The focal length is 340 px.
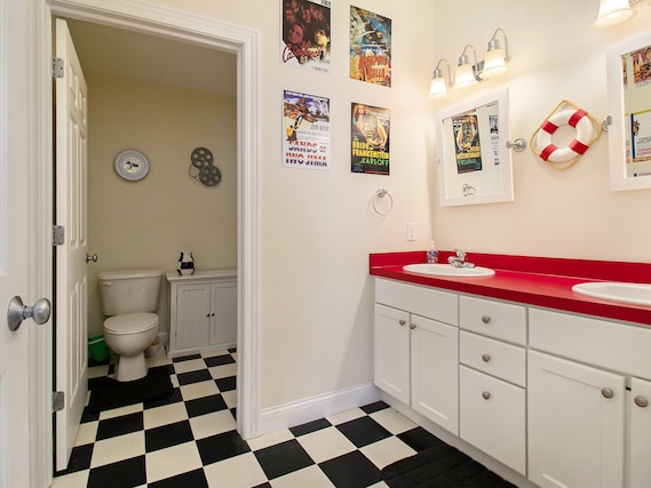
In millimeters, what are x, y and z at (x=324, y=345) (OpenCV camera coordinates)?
(-9, 602, 2002)

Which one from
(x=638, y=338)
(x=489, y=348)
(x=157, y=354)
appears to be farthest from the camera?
(x=157, y=354)

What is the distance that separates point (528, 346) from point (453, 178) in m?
1.24

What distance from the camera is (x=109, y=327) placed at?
2.26m

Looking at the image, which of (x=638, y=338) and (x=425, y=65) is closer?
(x=638, y=338)

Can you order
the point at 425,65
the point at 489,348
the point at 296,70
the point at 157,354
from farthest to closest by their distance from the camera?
the point at 157,354 > the point at 425,65 > the point at 296,70 > the point at 489,348

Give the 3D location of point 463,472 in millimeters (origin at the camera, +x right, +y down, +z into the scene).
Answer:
(614, 1018, 1517)

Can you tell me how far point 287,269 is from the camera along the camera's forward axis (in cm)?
187

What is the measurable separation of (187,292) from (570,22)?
3.06 metres

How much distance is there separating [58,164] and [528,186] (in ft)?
7.63

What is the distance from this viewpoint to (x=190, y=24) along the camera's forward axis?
1.59m

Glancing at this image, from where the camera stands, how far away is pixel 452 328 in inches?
63.6

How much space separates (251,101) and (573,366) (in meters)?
1.78

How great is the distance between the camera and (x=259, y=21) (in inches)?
69.0

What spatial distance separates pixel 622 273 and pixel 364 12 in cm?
196

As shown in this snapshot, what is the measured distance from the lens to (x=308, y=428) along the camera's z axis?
188 cm

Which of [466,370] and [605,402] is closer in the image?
[605,402]

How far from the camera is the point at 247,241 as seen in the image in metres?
1.74

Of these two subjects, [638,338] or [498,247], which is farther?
[498,247]

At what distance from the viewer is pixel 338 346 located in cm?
205

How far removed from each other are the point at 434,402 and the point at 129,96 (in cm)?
331

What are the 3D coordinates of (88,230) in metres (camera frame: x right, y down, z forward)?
(-1.97, -0.11, 2.79)

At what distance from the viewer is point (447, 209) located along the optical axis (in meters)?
2.34
